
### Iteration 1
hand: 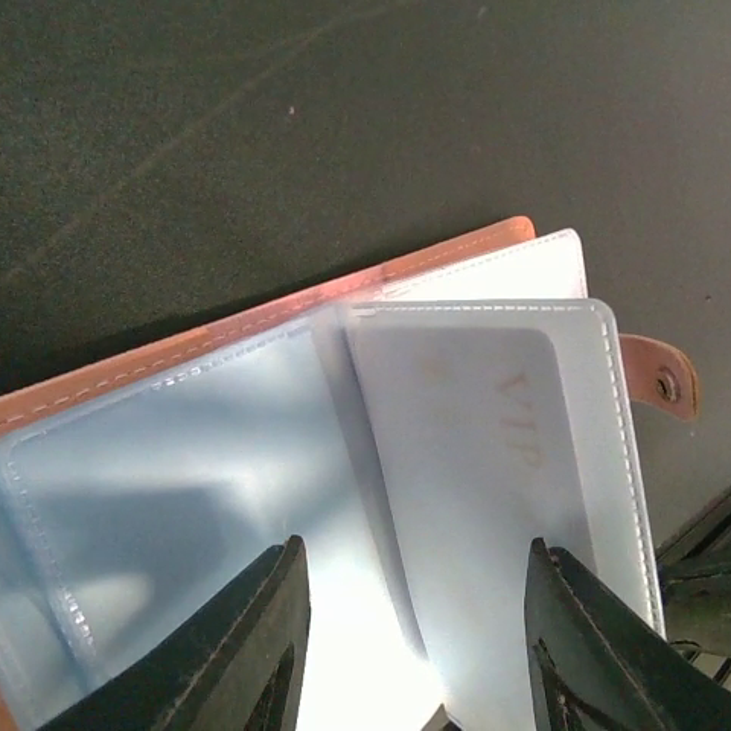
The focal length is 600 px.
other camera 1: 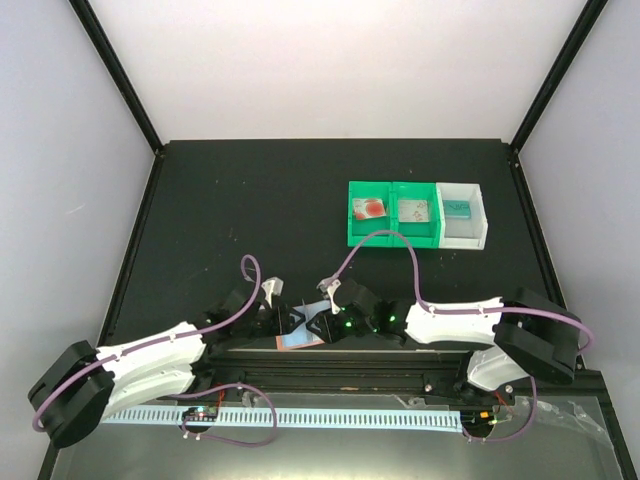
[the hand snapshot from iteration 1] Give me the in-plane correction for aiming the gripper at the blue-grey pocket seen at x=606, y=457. 2.7 cm to the right, 2.4 cm up

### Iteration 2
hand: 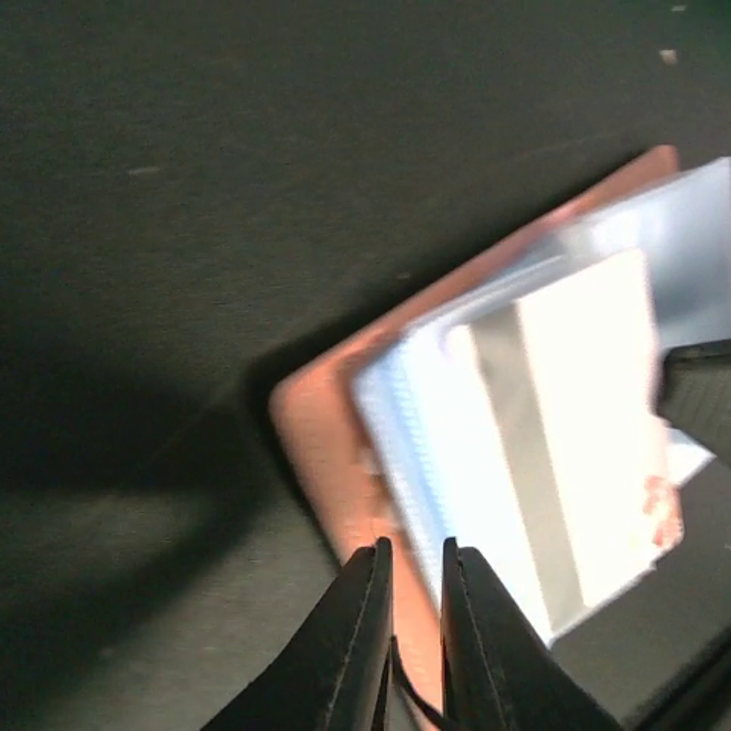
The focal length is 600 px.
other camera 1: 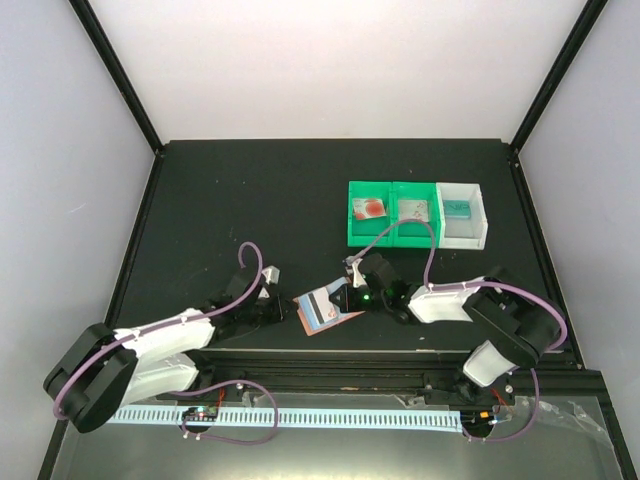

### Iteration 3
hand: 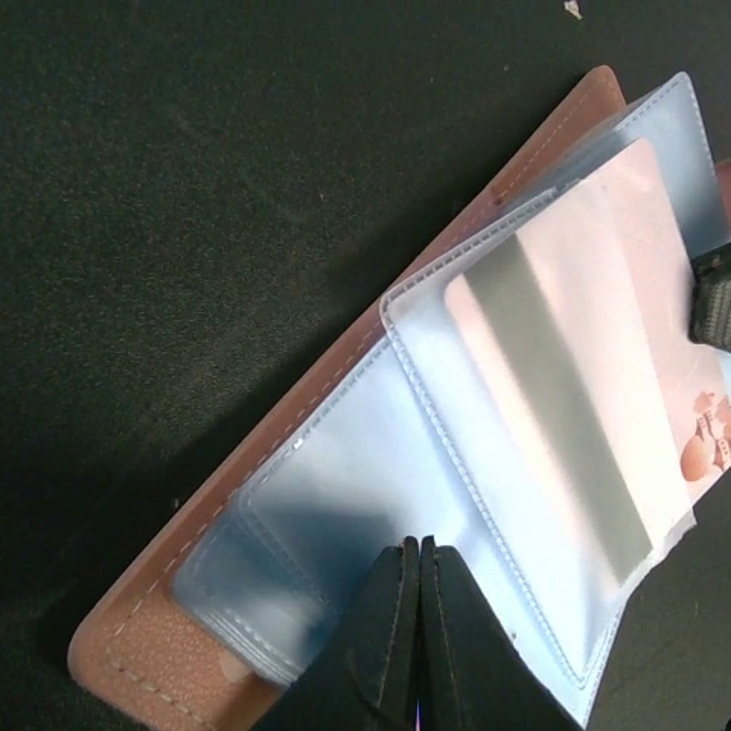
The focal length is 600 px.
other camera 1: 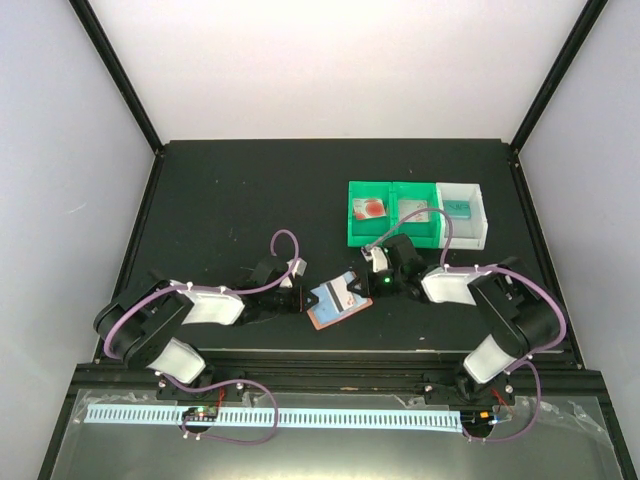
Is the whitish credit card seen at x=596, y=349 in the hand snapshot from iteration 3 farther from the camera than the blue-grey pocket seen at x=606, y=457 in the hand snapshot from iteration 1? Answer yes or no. yes
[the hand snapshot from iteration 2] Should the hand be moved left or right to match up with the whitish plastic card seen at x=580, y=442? right
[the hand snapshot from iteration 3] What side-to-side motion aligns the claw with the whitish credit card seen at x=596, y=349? 3.4 cm to the right
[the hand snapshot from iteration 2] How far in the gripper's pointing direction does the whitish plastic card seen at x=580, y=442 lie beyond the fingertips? 4.3 cm
